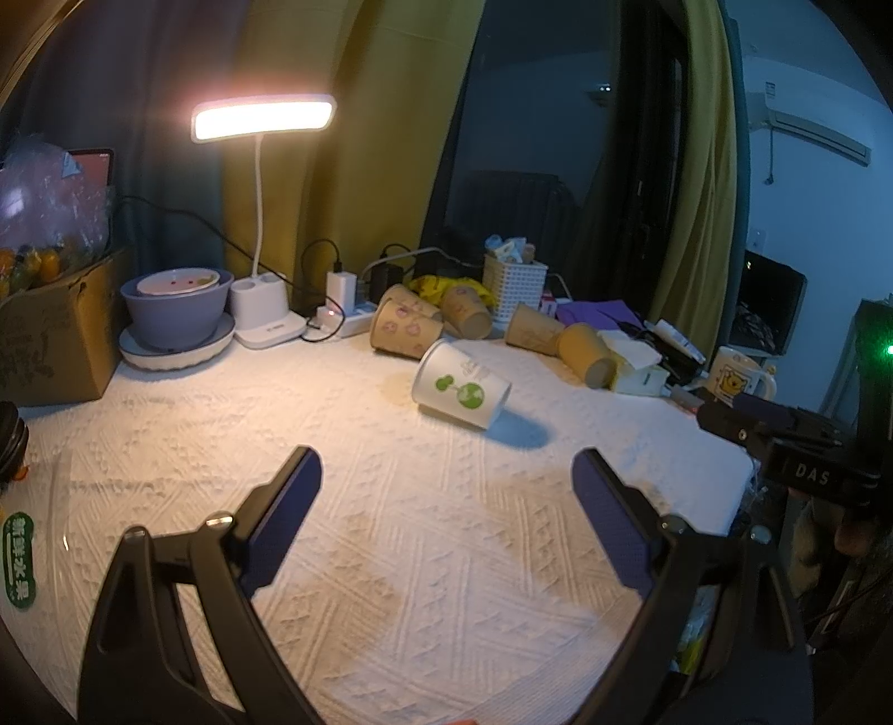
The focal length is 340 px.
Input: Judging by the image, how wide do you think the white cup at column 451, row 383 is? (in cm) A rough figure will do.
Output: roughly 6 cm
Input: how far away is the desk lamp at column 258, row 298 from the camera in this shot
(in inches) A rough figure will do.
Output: About 17 in from the camera.
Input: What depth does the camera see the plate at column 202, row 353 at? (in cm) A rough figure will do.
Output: The plate at column 202, row 353 sits about 33 cm away.
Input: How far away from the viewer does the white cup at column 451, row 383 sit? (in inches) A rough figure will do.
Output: 12 in from the camera.
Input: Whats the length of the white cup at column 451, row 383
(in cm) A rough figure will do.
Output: Somewhere around 9 cm.
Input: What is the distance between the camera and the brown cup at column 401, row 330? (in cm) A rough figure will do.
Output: 43 cm from the camera.
